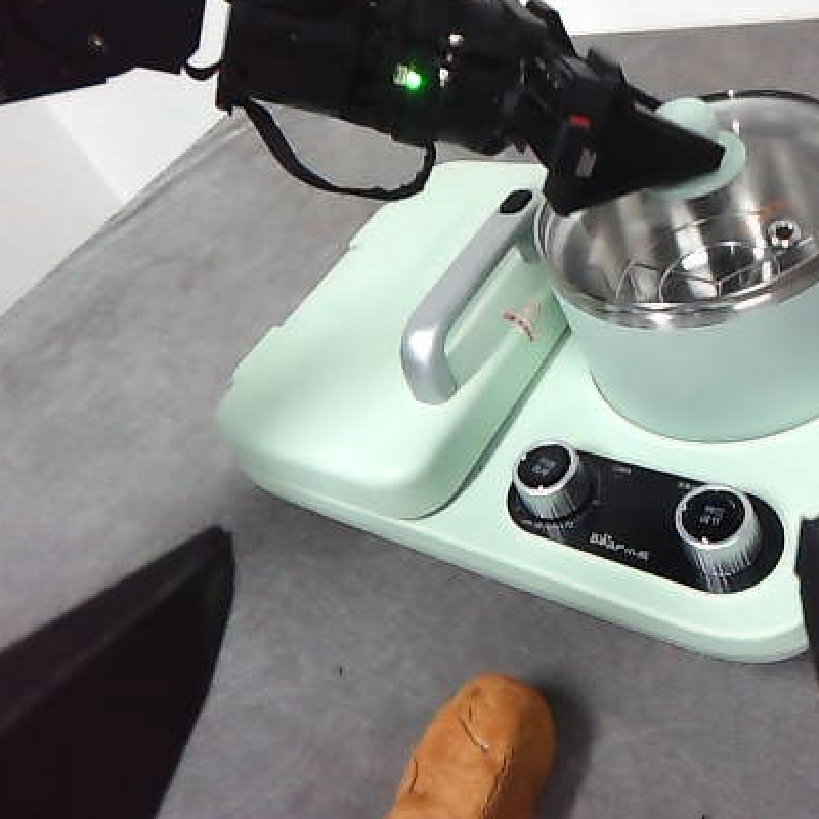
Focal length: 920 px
If objects in the photo were listed from top to bottom, which of the lid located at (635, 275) or the knob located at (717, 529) would come later? the knob
Which side edge of the image is the knob not close to, left or right? left
If this photo were printed on thin paper, held up to a light and viewed from the back, on which side would the knob be: left or right? left
Which half of the photo, right or left, would you crop off to get rid of the lid? right
